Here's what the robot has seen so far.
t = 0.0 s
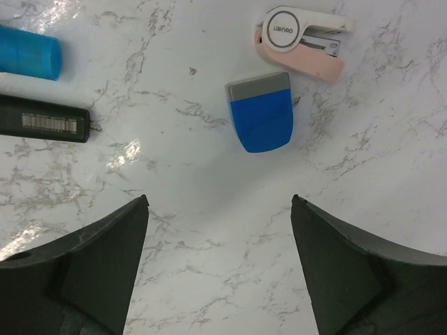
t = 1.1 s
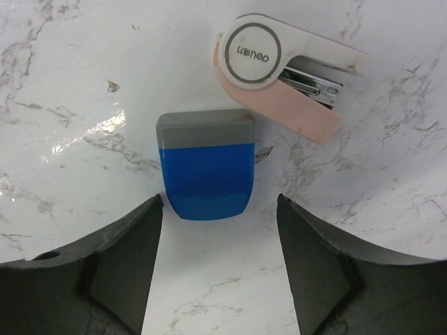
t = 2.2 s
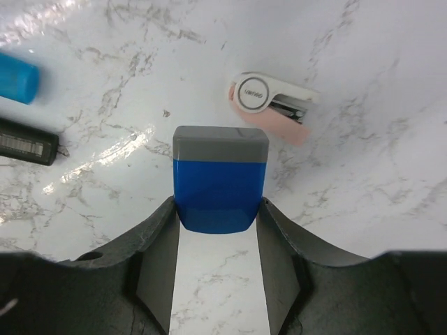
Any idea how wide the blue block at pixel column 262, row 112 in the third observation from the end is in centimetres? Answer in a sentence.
Side to side, the width of the blue block at pixel column 262, row 112 in the third observation from the end is about 4.3 cm.

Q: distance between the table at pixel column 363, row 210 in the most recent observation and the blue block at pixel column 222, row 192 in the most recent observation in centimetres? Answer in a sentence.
Measured point to point, the table at pixel column 363, row 210 in the most recent observation and the blue block at pixel column 222, row 192 in the most recent observation are 18.1 cm apart.

